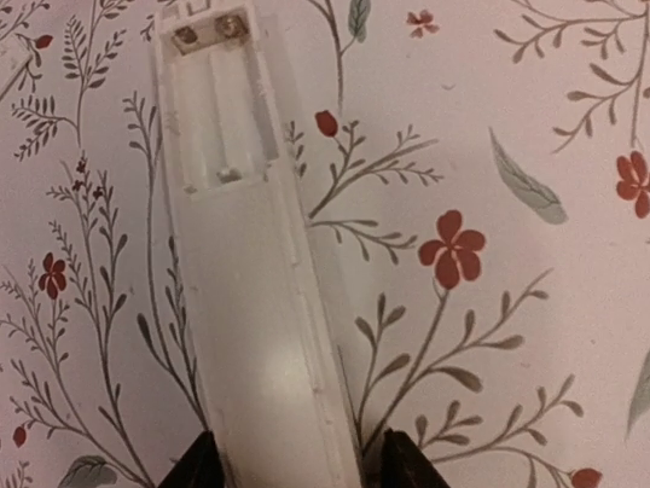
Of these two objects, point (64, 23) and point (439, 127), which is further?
point (64, 23)

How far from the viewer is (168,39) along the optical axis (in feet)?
0.390

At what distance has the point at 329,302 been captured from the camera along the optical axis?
10.3 centimetres

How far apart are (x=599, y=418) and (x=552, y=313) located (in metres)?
0.035

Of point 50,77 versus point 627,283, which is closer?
point 627,283

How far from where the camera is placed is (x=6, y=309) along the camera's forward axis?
11.5 cm

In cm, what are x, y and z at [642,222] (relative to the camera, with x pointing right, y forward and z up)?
(9.2, 9.6, 0.6)

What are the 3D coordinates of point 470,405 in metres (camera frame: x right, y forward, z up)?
(0.037, 0.096, -0.041)

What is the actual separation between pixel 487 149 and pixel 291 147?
0.175 ft

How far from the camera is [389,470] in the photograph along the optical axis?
0.285 ft

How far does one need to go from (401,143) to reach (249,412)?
0.079 meters

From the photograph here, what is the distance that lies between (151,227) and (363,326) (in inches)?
2.58

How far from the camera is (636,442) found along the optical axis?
87 mm

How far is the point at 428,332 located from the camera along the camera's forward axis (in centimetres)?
9.9

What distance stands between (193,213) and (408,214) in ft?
0.182

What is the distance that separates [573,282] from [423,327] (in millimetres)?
43

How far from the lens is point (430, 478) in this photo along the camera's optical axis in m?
0.070

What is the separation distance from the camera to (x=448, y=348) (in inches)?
3.87

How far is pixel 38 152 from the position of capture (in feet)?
0.400

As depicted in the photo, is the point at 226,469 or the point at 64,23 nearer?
the point at 226,469

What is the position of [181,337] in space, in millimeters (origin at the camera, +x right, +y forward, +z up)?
(-39, 106, -26)
